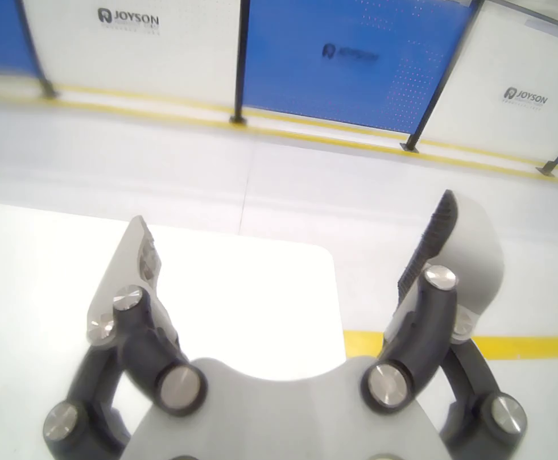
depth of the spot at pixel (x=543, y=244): 155 centimetres
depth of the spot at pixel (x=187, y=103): 200 centimetres
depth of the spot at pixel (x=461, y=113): 201 centimetres
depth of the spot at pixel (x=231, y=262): 46 centimetres
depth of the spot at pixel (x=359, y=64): 174 centimetres
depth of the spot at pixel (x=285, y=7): 152 centimetres
